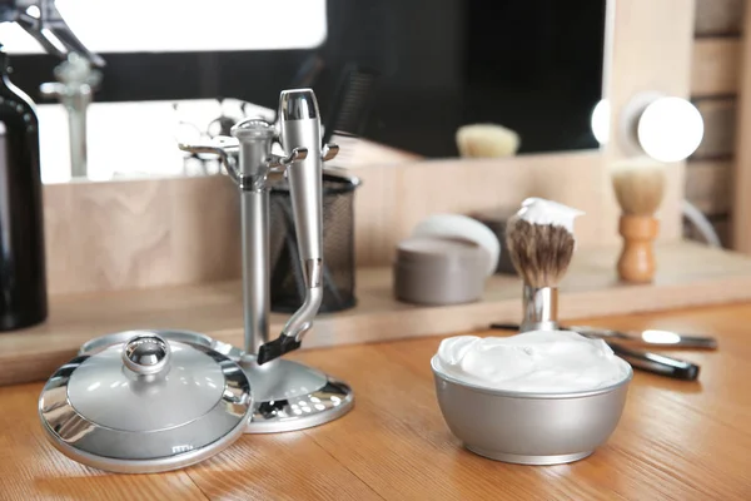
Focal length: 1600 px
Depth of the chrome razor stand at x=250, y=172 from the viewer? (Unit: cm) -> Measured from the camera, the chrome razor stand at x=250, y=172 is 81.4 cm away.
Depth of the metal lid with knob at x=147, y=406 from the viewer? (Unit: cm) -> Measured from the camera, the metal lid with knob at x=147, y=406 is 76.5 cm away.
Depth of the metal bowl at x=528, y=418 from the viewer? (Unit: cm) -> Measured from the camera, the metal bowl at x=528, y=418 is 74.2 cm away.
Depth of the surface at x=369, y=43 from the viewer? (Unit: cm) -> Measured from the camera, the surface at x=369, y=43 is 108.6 cm away.
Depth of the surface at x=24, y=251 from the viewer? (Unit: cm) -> Measured from the camera, the surface at x=24, y=251 is 91.8 cm away.
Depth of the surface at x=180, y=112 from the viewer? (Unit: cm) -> Measured from the camera, the surface at x=180, y=112 is 103.1 cm away.
